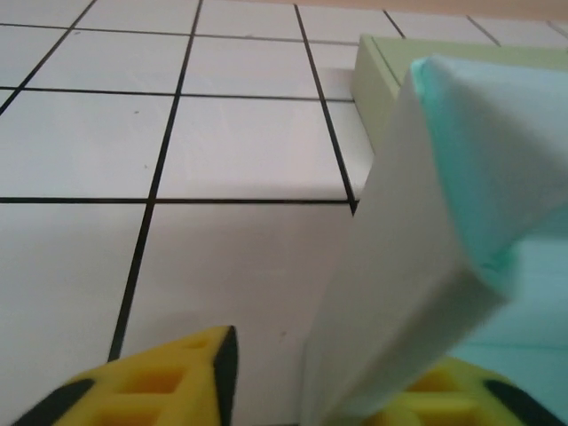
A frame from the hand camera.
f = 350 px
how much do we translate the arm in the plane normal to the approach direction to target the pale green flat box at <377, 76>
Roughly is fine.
right: 0.05 m / up: 0.05 m
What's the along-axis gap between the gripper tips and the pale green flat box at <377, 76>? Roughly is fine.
0.15 m
